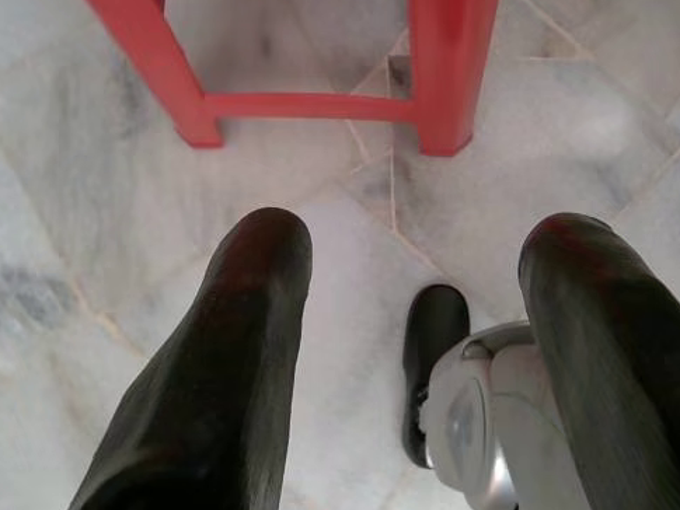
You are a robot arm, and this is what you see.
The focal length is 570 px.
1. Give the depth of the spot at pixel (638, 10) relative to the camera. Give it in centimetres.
64.4 centimetres
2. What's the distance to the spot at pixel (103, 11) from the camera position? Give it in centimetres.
38.1 centimetres
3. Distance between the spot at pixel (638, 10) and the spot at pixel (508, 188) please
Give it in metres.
0.272 metres
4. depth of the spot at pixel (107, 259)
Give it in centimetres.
67.4 centimetres
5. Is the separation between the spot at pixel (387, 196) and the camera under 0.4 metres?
No
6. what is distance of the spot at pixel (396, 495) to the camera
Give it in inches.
25.1 inches
